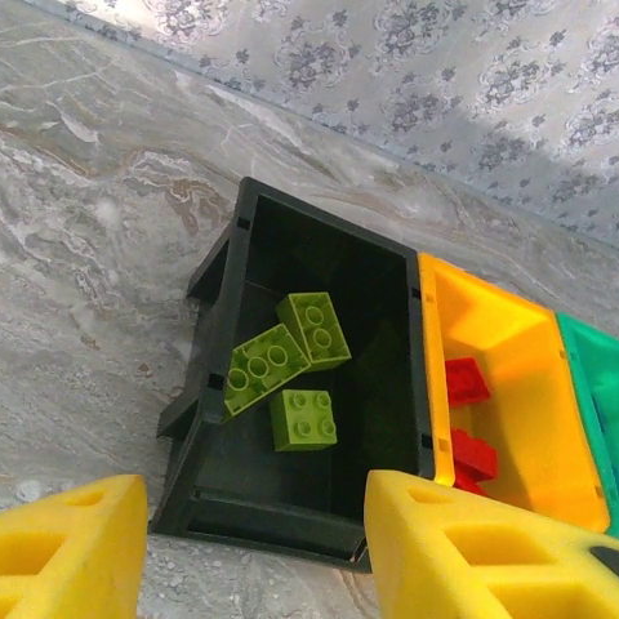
- Holding the gripper in place, would the orange-yellow plastic bin located at (473, 319) need a rightward shift to come in line with it? (Y/N)
- N
- Measured from the gripper's fingertips, which is farther: the lime green brick located at (301, 413) or the black bin located at (359, 270)?
- The black bin
- Looking at the frame, which way is the lime green brick located at (301, 413) from the orange-yellow plastic bin located at (473, 319), up or down?
- Down
- Does a forward translation of 7 inches leave the gripper's fingertips short of the point level with the orange-yellow plastic bin located at (473, 319)? (Y/N)
- Y
